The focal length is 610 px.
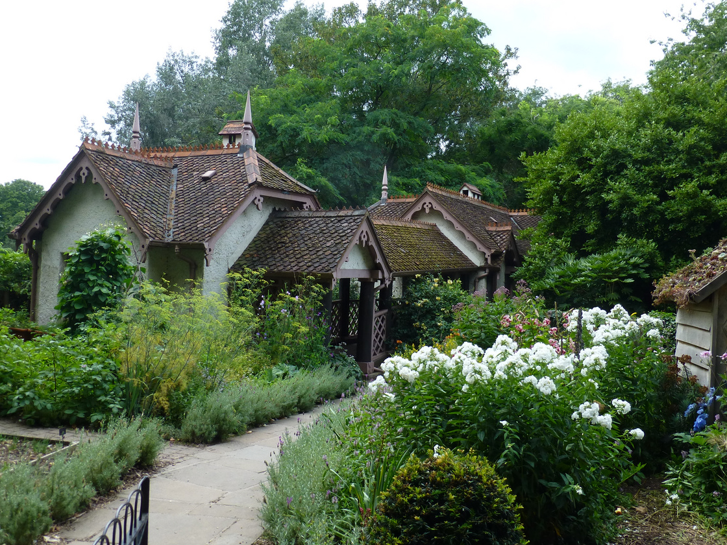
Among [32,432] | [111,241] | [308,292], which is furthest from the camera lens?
[308,292]

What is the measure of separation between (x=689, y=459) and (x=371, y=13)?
36313 mm

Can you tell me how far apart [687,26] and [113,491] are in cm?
2584

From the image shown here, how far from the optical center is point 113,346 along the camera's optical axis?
25.8 ft

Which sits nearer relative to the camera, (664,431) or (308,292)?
(664,431)

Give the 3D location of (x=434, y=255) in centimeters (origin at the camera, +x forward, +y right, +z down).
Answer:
(1959, 229, -54)

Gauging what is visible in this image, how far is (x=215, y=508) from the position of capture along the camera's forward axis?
17.6 ft

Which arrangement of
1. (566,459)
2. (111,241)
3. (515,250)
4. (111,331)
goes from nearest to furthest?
(566,459) < (111,331) < (111,241) < (515,250)

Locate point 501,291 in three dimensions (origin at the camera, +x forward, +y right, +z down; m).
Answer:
(17.03, 3.86, 0.53)

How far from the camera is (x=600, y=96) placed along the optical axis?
38.7 m

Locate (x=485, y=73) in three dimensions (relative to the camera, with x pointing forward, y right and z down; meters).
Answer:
(32.67, 6.58, -10.77)

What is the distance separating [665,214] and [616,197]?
1.18 meters

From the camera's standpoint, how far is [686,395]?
6.72 metres

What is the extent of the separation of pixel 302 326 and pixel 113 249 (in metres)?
3.75

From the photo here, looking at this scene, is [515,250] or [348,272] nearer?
[348,272]

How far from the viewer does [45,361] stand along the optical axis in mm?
7555

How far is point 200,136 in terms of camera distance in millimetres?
33985

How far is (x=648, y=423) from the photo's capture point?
21.5ft

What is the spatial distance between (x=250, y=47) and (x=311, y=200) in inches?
1084

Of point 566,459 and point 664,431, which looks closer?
point 566,459

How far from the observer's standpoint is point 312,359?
12104 mm

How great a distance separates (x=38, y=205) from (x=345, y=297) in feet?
24.9

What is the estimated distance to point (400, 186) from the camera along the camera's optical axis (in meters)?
31.0
